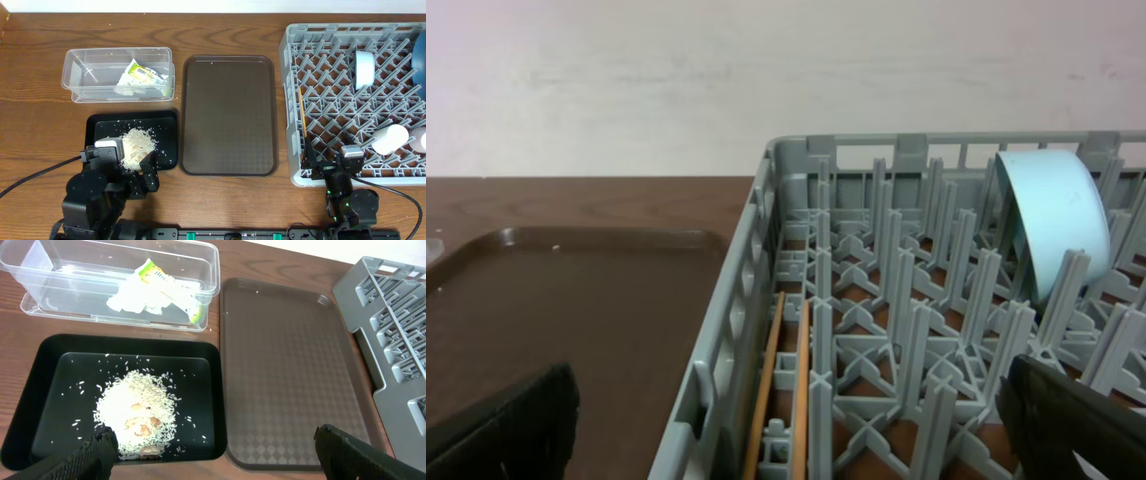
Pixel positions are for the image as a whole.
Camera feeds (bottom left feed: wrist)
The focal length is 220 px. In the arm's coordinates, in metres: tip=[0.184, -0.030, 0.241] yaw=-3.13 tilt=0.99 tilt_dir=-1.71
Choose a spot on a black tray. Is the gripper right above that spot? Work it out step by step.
Black tray: pixel (40, 373)
Going straight down, the gripper lands at: (173, 468)
Gap right in the image ~ -0.204 m
Gap up in the image ~ 0.114 m
Image right, in the arm's axes = (cos(yaw), sin(yaw)) = (cos(-3.13), sin(-3.13)) = (-1.000, -0.012)
Image up, in the arm's axes = (-sin(yaw), cos(yaw)) = (0.012, -1.000)
Move = gap right * image right + gap up * image up = -0.204 * (-1.000, -0.012) + 0.114 * (0.012, -1.000) = (0.205, -0.112) m
Target = tip + move = (0.184, -0.030) + (0.205, -0.112) = (0.389, -0.142) m
Length of the move = sqrt(0.205**2 + (-0.112)**2) = 0.234 m
Lined up (within 0.02 m)? 0.234 >= 0.02, so no
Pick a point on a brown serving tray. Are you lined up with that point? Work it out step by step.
Brown serving tray: pixel (286, 366)
Going straight down, the gripper lands at: (173, 468)
Gap right in the image ~ 0.203 m
Gap up in the image ~ 0.186 m
Image right, in the arm's axes = (cos(yaw), sin(yaw)) = (cos(-3.13), sin(-3.13)) = (-1.000, -0.012)
Image up, in the arm's axes = (-sin(yaw), cos(yaw)) = (0.012, -1.000)
Move = gap right * image right + gap up * image up = 0.203 * (-1.000, -0.012) + 0.186 * (0.012, -1.000) = (-0.201, -0.188) m
Target = tip + move = (0.184, -0.030) + (-0.201, -0.188) = (-0.017, -0.218) m
Length of the move = sqrt((-0.201)**2 + (-0.188)**2) = 0.275 m
Lined up (within 0.02 m)? 0.275 >= 0.02, so no
